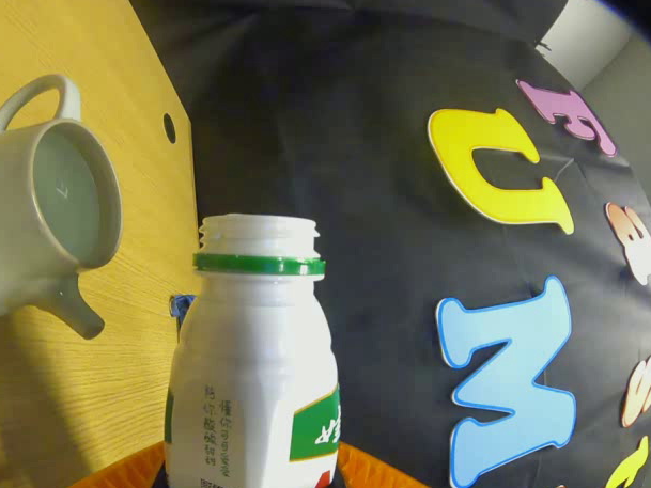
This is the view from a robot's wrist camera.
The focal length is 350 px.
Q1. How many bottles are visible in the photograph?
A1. There is one bottle visible.

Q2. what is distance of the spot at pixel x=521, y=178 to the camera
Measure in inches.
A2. Roughly 23.4 in.

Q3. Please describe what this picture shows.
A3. A white plastic bottle without a cap stands close to the camera beside a pale green vessel with a handle and a spout on a wooden surface, with colourful letter shapes on a black backdrop and orange gripper parts along the bottom edge.

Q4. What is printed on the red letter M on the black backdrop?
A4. The letter M is blue rather than red, and nothing appears to be printed on it.

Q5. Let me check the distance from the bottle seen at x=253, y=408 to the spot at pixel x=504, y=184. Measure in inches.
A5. Roughly 25.6 in.

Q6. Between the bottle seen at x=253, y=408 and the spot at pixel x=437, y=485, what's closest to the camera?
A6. The bottle seen at x=253, y=408.

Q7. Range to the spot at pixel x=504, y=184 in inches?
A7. Roughly 22.8 in.

